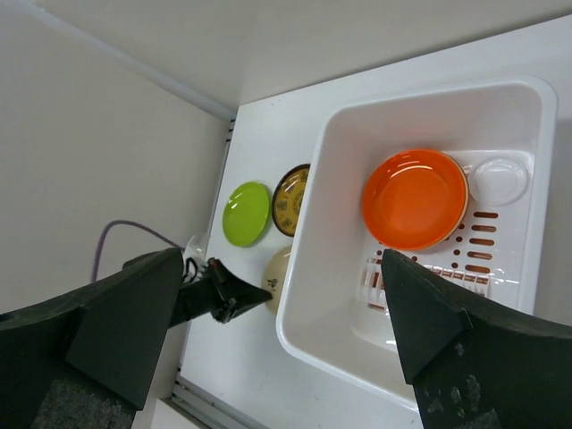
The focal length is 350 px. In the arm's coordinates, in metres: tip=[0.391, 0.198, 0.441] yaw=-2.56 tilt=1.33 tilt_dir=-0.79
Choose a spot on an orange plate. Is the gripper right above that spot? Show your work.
Orange plate: pixel (416, 194)
Where the gripper would land: (501, 322)
Gap right in the picture ≈ -0.065 m
Gap up in the picture ≈ 0.179 m
Picture right, in the arm's axes = (cos(yaw), sin(yaw)) = (cos(-2.56), sin(-2.56)) = (-0.836, -0.549)
Picture up, in the arm's axes = (-sin(yaw), cos(yaw)) = (0.549, -0.836)
Move = gap right · picture right + gap up · picture up = -0.065 · (-0.836, -0.549) + 0.179 · (0.549, -0.836) = (0.153, -0.114) m
Target = tip + move = (0.391, 0.198) + (0.153, -0.114) = (0.544, 0.084) m
Distance to move = √(0.153² + (-0.114)²) = 0.191 m
Lined up (within 0.02 m)? 0.191 ≥ 0.02, so no
